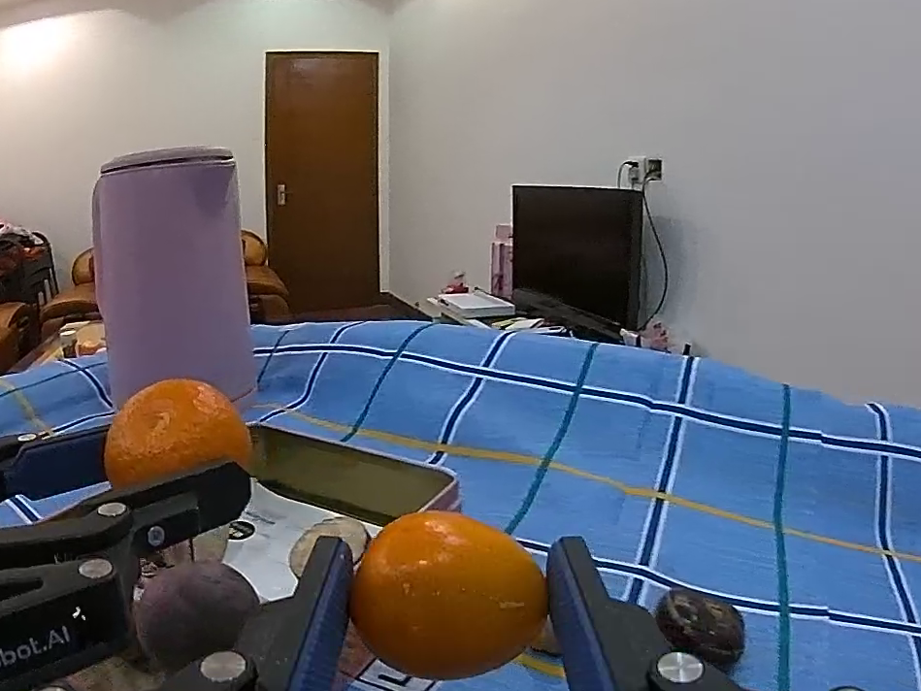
**Question:** Let me know the depth of the small orange fruit located at column 446, row 595.
(A) 10.6 cm (B) 5.0 cm
**Answer:** A

**Question:** I'm curious how wide the small orange fruit located at column 446, row 595 is.
(A) 2.0 cm (B) 12.1 cm (C) 6.7 cm (D) 3.7 cm
**Answer:** D

**Question:** Out of the lilac kettle and the dark wrinkled round fruit located at column 700, row 626, which one is the farther away?
(A) the lilac kettle (B) the dark wrinkled round fruit
**Answer:** A

